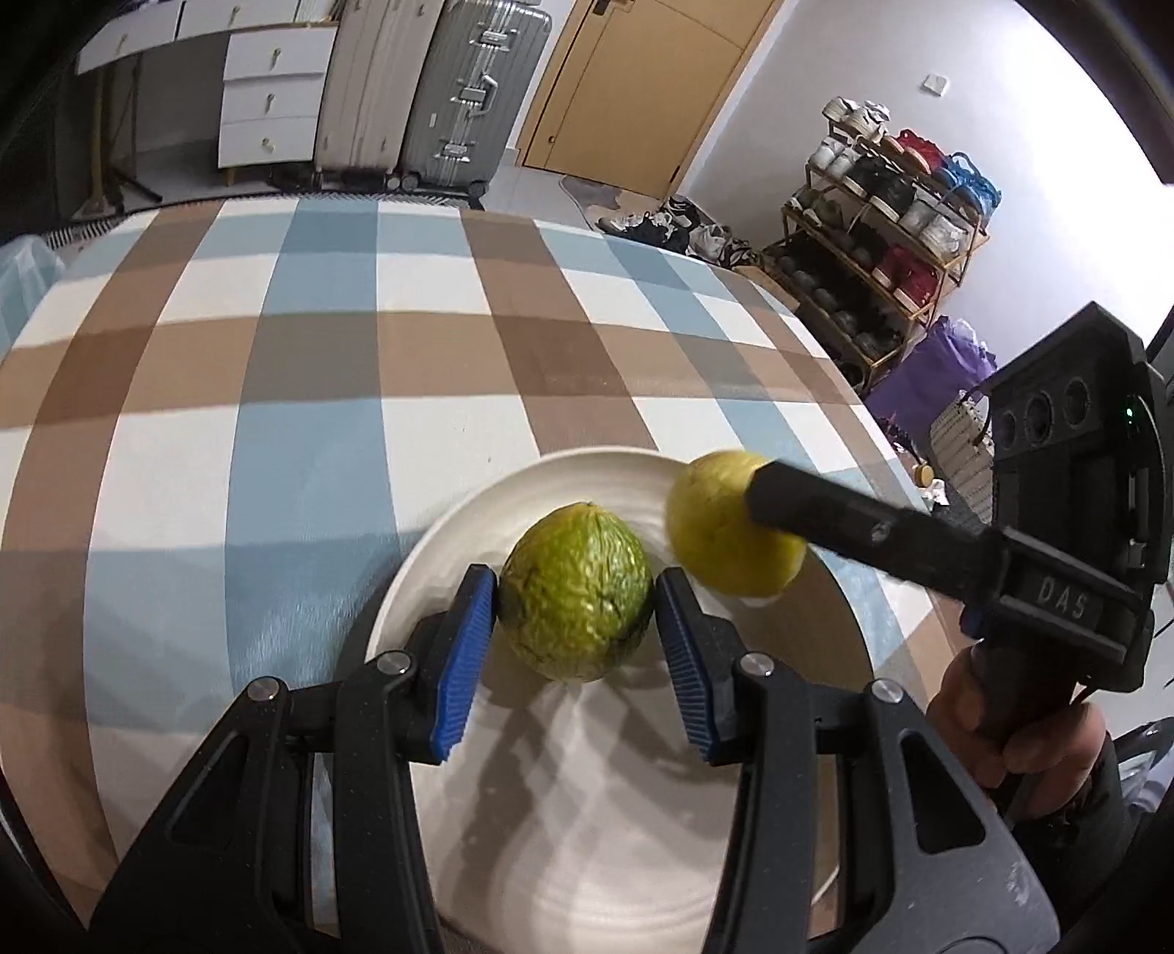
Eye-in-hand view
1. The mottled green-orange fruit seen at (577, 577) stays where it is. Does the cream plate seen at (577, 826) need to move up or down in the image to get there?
Up
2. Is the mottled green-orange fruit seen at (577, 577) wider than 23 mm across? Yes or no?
Yes
